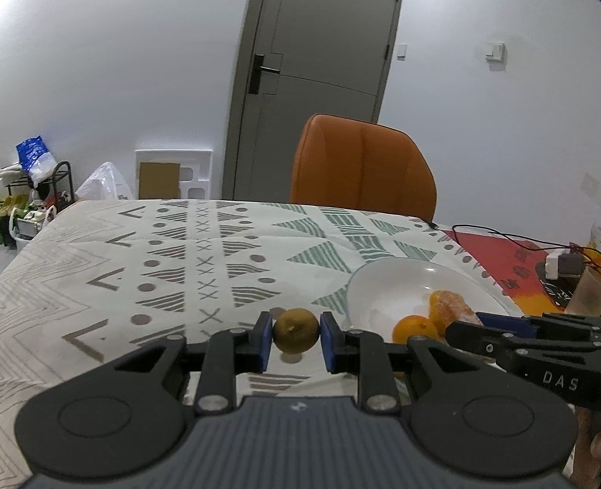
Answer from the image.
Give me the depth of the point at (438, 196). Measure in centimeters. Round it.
120 centimeters
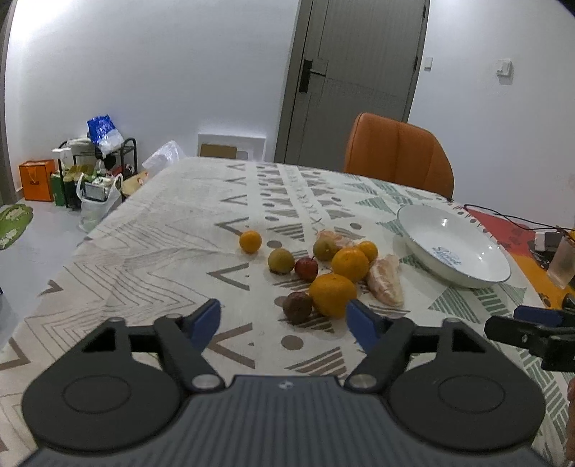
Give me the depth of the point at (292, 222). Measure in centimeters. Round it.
36 centimeters
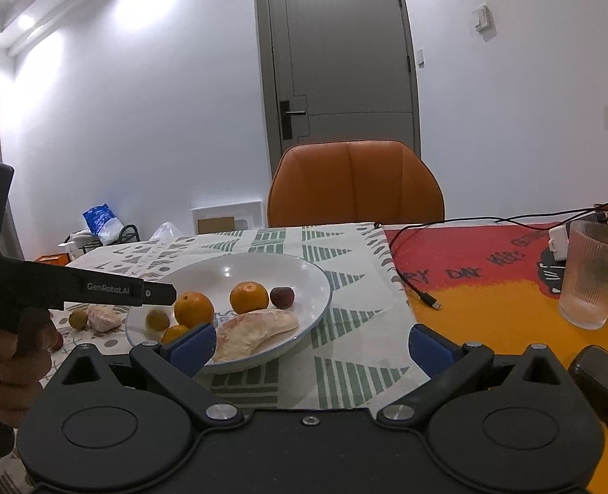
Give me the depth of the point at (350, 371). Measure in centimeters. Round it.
23 centimeters
